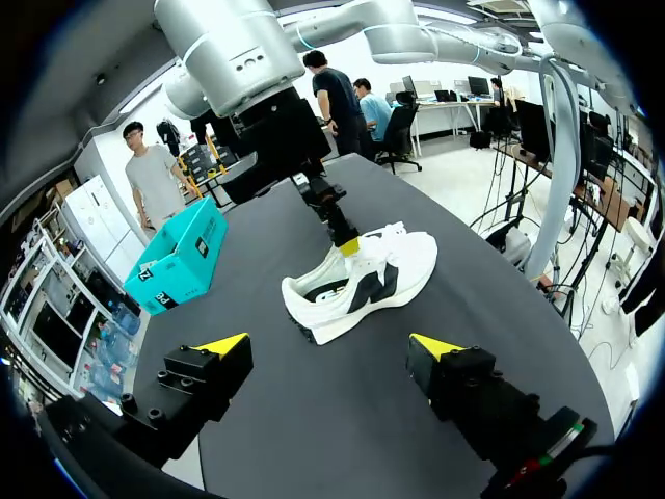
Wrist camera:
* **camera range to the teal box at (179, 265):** 474 mm
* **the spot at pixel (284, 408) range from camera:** 273 mm
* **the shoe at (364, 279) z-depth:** 320 mm
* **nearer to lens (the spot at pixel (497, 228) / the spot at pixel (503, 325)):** the spot at pixel (503, 325)
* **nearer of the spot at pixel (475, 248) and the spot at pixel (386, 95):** the spot at pixel (475, 248)
